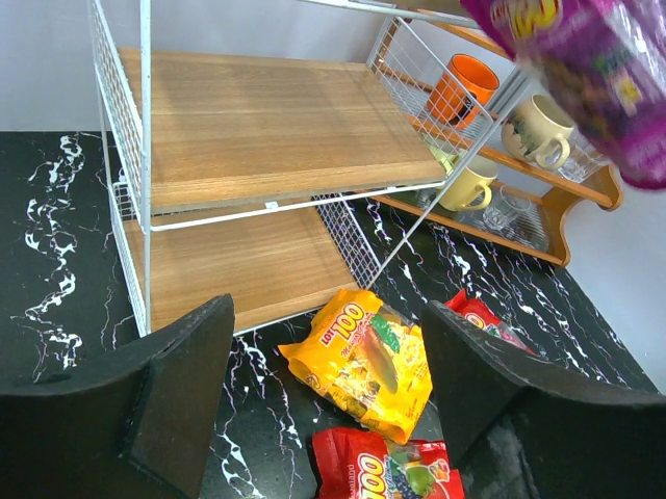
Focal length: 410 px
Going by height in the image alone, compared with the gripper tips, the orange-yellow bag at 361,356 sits lower.
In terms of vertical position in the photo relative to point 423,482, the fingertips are further up.
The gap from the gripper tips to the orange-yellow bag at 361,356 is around 34 cm.
